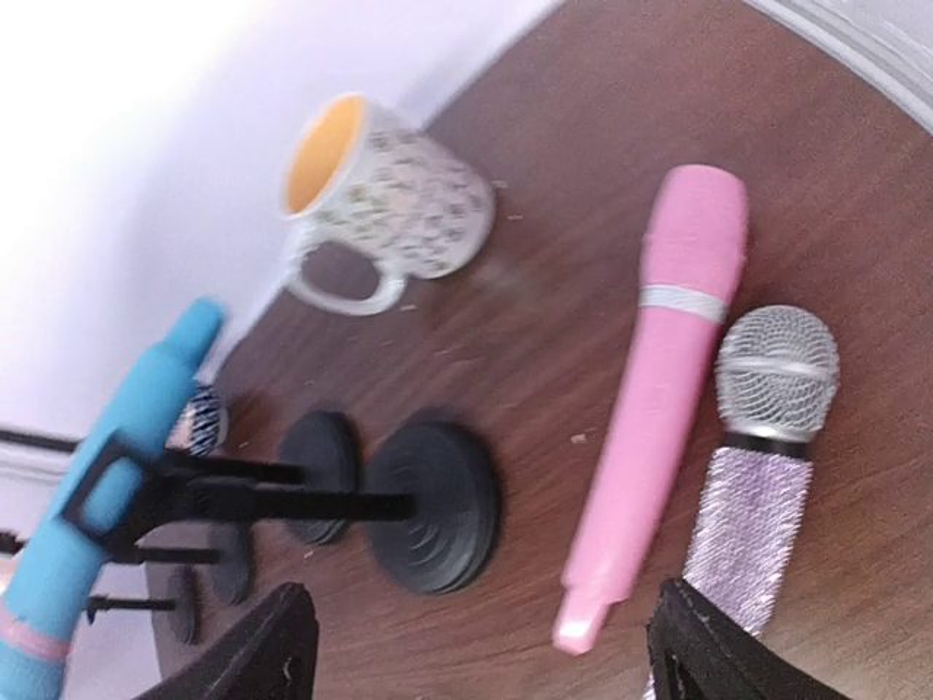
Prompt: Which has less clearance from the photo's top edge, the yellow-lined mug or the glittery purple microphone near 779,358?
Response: the yellow-lined mug

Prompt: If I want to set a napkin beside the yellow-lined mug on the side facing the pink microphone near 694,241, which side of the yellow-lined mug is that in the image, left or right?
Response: right

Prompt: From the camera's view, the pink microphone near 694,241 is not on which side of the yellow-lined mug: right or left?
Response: left

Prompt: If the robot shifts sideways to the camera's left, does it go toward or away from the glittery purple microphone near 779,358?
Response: away from

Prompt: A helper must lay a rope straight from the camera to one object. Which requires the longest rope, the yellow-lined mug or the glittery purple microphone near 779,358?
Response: the yellow-lined mug

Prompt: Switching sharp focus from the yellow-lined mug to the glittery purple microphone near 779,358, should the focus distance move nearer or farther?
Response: nearer

